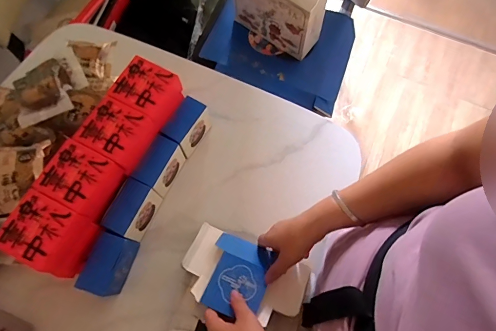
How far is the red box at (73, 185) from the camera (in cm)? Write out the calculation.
Endpoints: (49, 160), (114, 196)
Physical span: about 11.6 cm
Span in the image = sqrt((114 - 49)^2 + (196 - 160)^2) = 74 px
Focal length: about 360 px
Distance = focal length * physical span / span in the image = 360 * 11.6 / 74 = 56.4 cm
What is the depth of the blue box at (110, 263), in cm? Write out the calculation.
Endpoints: (119, 236), (95, 295)
Physical span: about 10.3 cm
Span in the image = sqrt((119 - 95)^2 + (295 - 236)^2) = 64 px
Distance = focal length * physical span / span in the image = 360 * 10.3 / 64 = 57.9 cm
